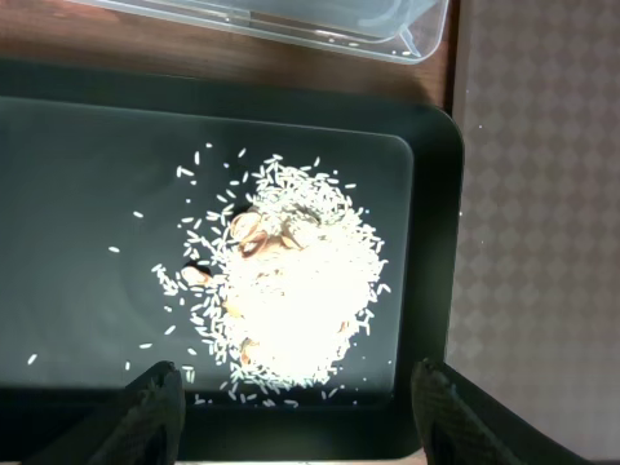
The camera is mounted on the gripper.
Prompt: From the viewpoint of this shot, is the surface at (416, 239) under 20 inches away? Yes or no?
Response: yes

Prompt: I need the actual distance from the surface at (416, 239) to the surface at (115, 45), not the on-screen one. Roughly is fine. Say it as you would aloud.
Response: eight inches

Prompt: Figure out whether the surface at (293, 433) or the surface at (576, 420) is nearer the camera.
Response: the surface at (293, 433)

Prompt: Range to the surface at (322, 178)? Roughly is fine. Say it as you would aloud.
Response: ten inches

